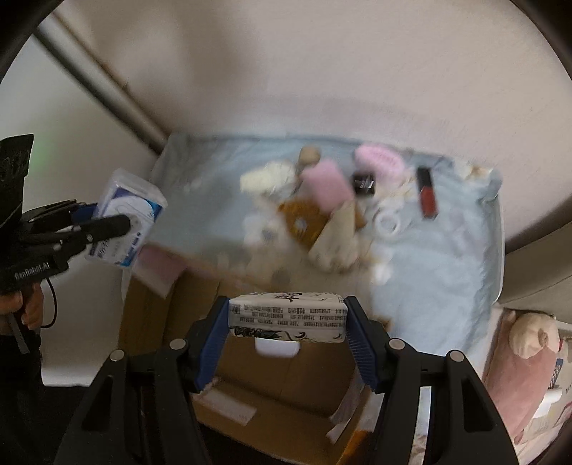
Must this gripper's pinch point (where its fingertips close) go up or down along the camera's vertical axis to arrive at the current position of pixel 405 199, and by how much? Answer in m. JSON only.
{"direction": "up", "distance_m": 0.095}

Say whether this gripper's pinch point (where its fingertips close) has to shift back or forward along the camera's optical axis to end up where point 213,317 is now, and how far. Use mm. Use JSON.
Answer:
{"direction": "back", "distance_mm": 35}

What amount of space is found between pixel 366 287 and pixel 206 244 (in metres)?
0.254

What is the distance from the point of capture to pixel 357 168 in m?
0.315

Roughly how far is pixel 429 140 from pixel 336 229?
0.188 meters

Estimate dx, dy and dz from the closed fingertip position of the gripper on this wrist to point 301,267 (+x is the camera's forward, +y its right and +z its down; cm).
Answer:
(17.3, 2.1, 0.0)

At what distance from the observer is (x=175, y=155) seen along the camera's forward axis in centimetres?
39.7

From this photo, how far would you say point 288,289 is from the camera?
296 mm

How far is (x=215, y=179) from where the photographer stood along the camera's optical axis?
0.388 m

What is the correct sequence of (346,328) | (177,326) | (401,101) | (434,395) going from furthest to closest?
(177,326) → (401,101) → (346,328) → (434,395)

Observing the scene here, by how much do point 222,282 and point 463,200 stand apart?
379mm

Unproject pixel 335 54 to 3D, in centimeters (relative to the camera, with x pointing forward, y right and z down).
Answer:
(18.7, 6.0, -22.1)

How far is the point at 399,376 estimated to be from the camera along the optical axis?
0.054 meters

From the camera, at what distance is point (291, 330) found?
106mm

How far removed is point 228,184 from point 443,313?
39.8 cm

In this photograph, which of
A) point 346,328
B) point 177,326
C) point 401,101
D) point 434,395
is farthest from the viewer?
point 177,326

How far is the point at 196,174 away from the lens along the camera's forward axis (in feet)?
1.327

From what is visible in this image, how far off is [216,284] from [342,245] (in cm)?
18.5

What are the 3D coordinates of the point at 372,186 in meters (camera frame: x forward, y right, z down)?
(0.291, 0.124, -0.077)

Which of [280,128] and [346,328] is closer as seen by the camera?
[346,328]

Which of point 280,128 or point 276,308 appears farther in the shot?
point 280,128

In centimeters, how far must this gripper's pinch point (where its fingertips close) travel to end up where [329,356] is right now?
17.0

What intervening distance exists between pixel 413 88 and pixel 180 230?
0.420 metres

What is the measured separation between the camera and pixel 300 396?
23.6cm

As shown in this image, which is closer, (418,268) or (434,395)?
(434,395)

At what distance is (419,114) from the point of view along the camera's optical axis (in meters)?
0.207

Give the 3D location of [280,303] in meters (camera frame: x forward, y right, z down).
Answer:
(0.108, -0.002, 0.032)
